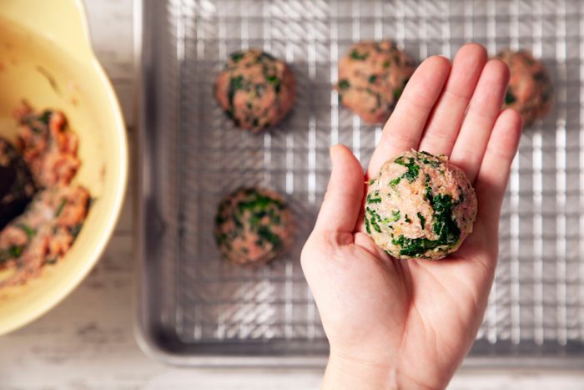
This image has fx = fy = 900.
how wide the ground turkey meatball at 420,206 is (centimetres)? 4.8 centimetres
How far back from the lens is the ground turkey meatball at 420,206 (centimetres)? 38.1 centimetres
